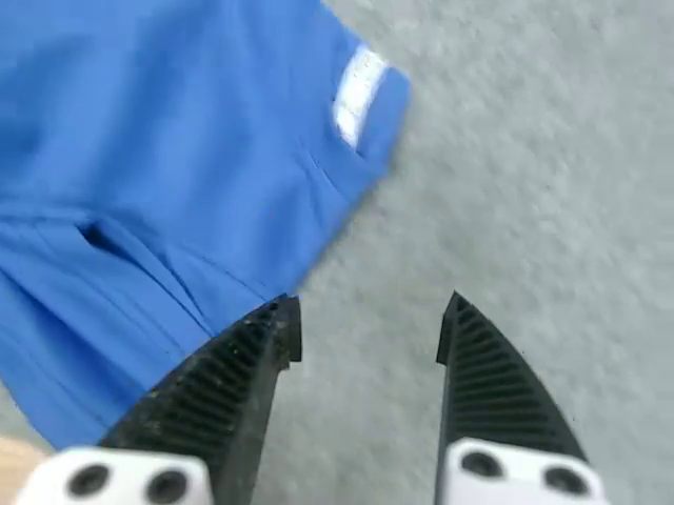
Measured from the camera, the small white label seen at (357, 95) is 24 cm away.
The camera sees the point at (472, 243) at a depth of 27 cm.
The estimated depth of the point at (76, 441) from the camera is 20 cm.
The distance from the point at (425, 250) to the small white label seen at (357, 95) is 9 cm.
